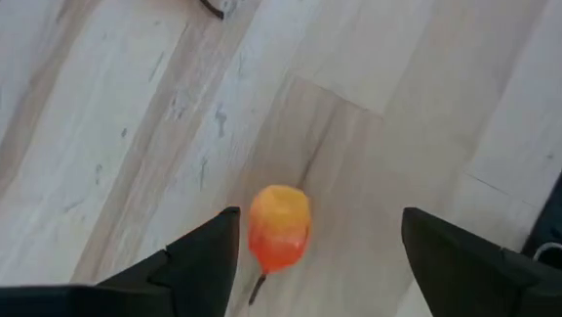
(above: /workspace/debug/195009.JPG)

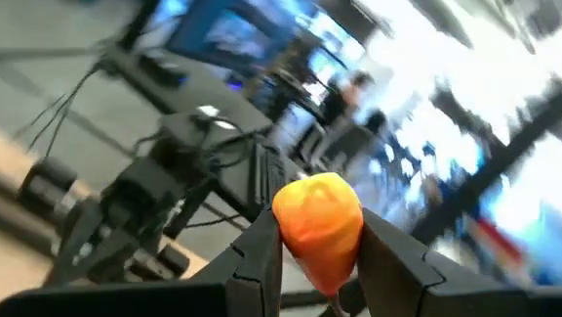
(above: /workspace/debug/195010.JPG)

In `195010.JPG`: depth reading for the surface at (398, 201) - 389.2 cm
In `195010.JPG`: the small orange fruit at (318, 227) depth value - 8.9 cm
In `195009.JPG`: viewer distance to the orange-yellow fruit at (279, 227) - 11.8 cm
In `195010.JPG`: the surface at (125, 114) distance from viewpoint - 276.0 cm
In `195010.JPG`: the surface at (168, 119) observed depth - 38.3 cm
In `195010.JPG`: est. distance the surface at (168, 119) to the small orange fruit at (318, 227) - 33.5 cm
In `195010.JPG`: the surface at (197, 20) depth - 84.2 cm
